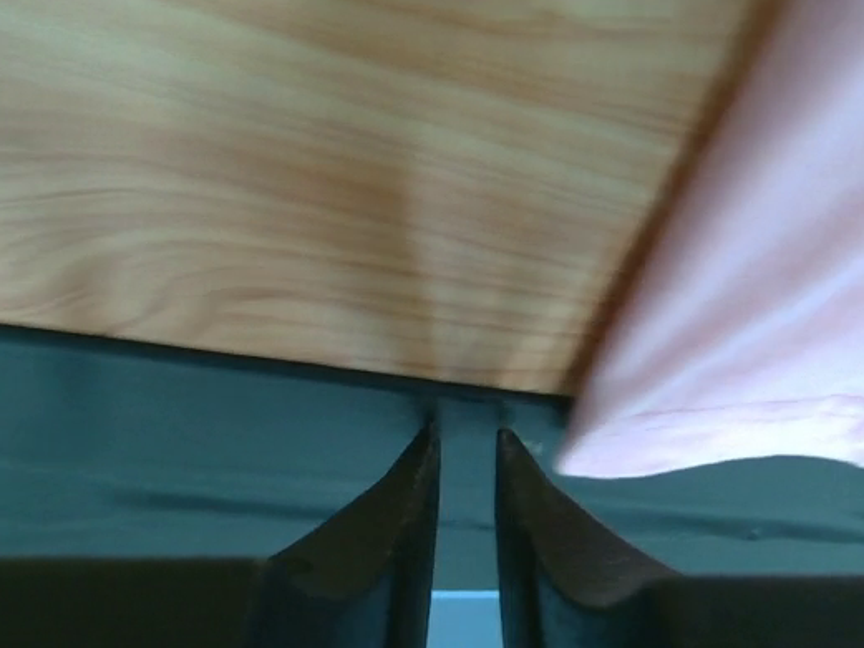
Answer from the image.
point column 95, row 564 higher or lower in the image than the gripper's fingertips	Lower.
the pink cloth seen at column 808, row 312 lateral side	Right.
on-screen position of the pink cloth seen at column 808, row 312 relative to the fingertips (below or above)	Above.
